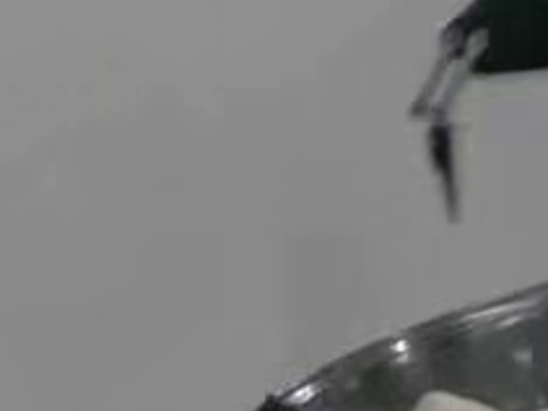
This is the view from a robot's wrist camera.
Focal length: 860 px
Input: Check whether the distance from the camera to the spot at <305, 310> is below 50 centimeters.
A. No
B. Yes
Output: A
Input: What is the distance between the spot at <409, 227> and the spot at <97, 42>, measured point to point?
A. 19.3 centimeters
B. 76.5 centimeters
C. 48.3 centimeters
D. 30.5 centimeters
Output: D
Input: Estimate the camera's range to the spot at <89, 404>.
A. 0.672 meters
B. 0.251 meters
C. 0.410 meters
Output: A
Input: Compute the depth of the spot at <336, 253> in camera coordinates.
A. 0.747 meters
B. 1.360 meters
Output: A
